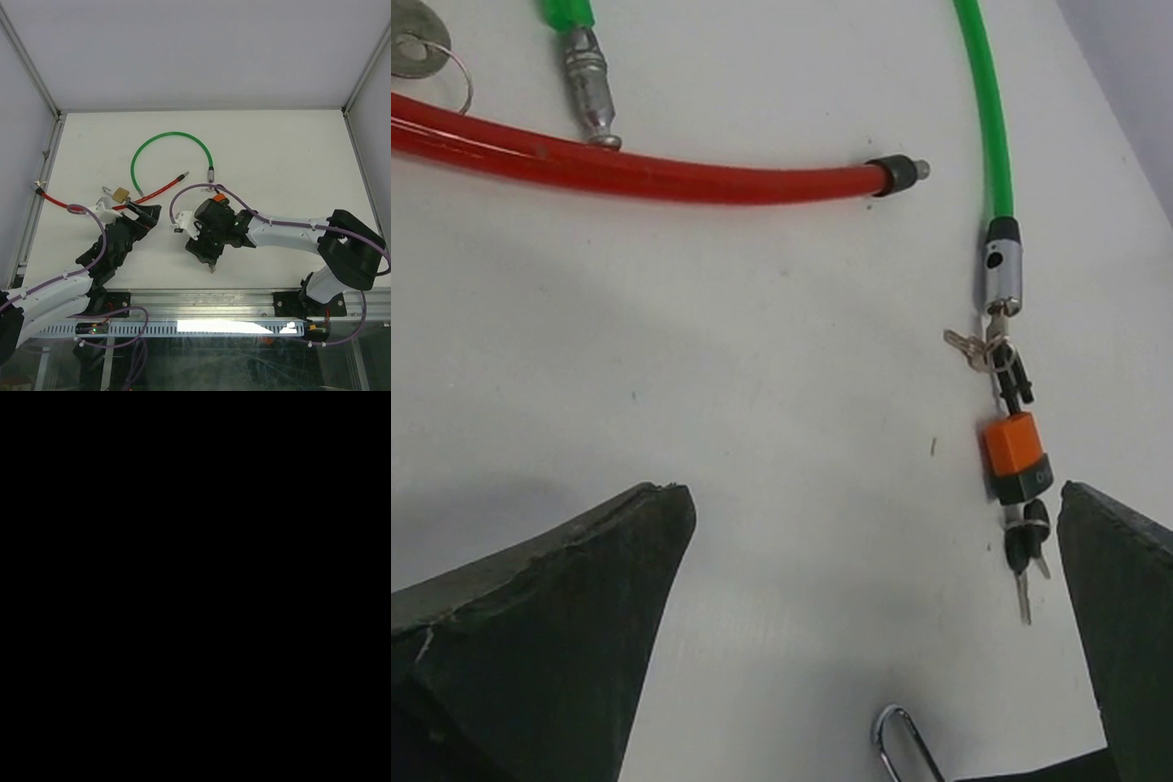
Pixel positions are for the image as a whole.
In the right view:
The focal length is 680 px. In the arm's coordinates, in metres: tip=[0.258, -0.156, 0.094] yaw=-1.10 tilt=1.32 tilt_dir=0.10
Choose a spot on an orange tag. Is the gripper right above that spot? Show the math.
Orange tag: pixel (1016, 453)
Going straight down, the gripper lands at: (648, 518)
Gap right in the image: about 0.202 m
Gap up in the image: about 0.050 m
Image right, in the arm's axes = (cos(yaw), sin(yaw)) = (cos(-1.10), sin(-1.10)) = (0.454, -0.891)
Image up, in the arm's axes = (-sin(yaw), cos(yaw)) = (0.891, 0.454)
Move = gap right * image right + gap up * image up = 0.202 * (0.454, -0.891) + 0.050 * (0.891, 0.454) = (0.136, -0.157) m
Target = tip + move = (0.258, -0.156) + (0.136, -0.157) = (0.394, -0.313) m
Length of the move = sqrt(0.136^2 + (-0.157)^2) = 0.208 m
Lined up (within 0.02 m)? 0.208 >= 0.02, so no
